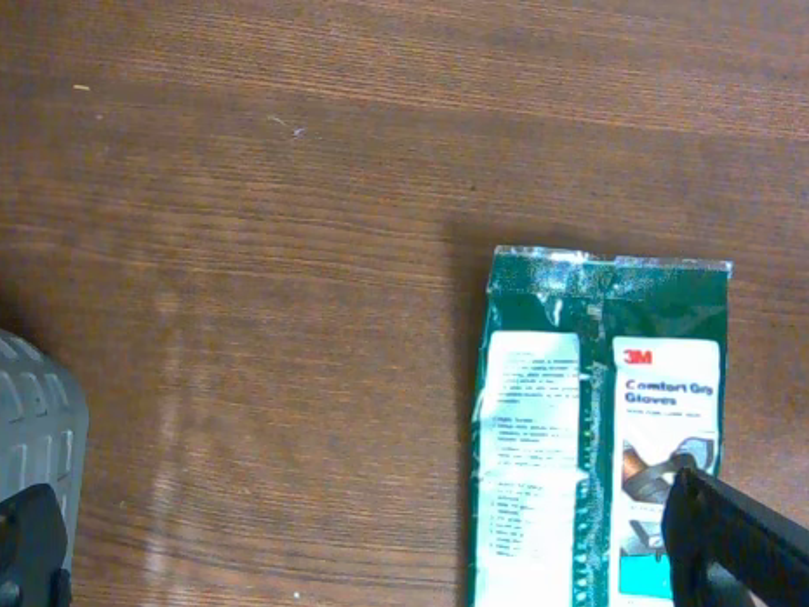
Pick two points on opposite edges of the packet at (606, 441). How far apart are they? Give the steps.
Physical size ≈ 13.1 cm
Edge pixels: (473, 434), (720, 447)
Size in pixels = √((720 - 473)² + (447 - 434)²) = 247 px
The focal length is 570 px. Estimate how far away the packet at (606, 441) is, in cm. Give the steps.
Depth = focal length · physical size / size in pixels = 570 · 13.1 / 247 = 30.2 cm
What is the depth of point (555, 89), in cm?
32.1
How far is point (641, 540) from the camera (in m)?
0.090
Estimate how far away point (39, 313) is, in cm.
31.7
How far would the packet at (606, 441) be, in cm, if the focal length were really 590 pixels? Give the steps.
Depth = focal length · physical size / size in pixels = 590 · 13.1 / 247 = 31.3 cm
